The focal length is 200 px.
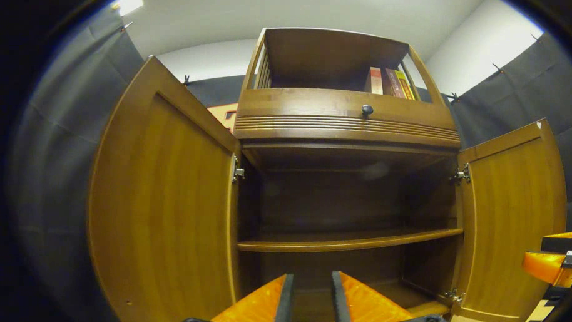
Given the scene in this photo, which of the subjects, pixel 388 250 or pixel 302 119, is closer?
pixel 302 119

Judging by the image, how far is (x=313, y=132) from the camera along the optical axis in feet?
1.25

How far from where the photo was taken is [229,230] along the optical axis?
0.32 metres

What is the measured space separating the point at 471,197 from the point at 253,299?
468 mm

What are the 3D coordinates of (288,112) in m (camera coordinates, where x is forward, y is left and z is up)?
(0.402, -0.003, 0.114)

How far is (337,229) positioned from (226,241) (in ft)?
1.46

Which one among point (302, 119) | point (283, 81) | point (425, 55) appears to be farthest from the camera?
point (425, 55)

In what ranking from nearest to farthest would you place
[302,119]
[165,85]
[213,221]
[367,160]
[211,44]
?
[165,85] → [213,221] → [302,119] → [367,160] → [211,44]

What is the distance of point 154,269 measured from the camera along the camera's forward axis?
0.13m

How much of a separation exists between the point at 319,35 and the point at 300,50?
0.11 metres

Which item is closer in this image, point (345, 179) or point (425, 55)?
point (345, 179)

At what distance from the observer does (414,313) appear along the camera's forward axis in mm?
276

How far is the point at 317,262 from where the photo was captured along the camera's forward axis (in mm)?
602

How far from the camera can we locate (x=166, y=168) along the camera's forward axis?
7.21 inches

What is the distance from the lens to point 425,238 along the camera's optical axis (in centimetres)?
29.5

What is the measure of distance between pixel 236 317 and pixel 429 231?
18.35 inches

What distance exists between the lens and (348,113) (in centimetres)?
39.7

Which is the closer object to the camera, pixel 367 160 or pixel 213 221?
pixel 213 221

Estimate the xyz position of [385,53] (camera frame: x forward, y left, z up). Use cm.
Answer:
(61.9, -36.9, 50.3)

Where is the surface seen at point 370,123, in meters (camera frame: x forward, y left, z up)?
(0.386, -0.174, 0.093)

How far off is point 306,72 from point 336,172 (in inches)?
20.19

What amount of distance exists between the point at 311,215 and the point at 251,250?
36.0cm

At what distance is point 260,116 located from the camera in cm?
40.2
